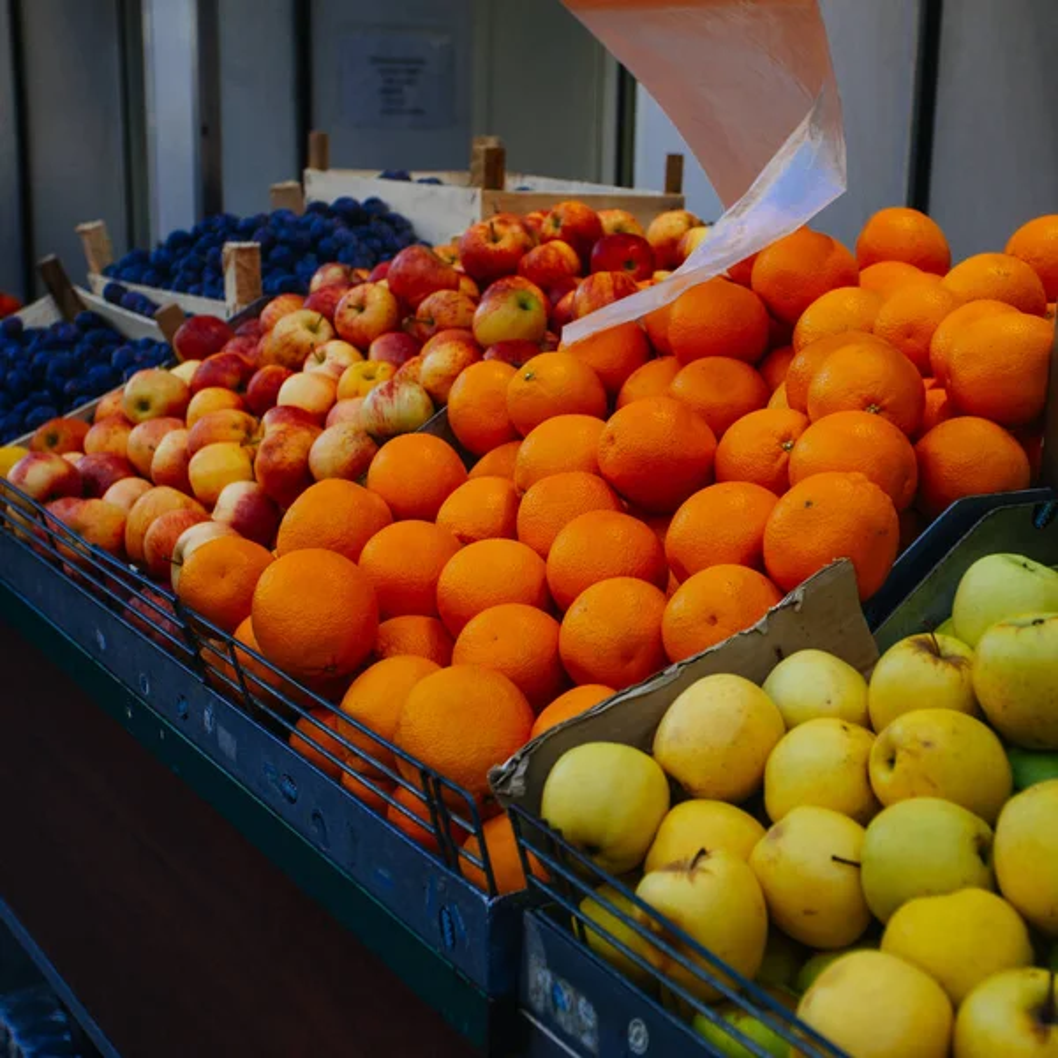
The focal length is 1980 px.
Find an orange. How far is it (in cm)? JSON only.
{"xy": [462, 725], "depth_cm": 113.8}
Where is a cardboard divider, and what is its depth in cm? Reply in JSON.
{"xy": [736, 655], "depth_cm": 111.7}
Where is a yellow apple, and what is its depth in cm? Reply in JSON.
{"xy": [960, 938], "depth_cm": 91.8}
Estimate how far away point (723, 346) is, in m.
1.42
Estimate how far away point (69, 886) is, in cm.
142.5
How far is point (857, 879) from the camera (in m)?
0.97
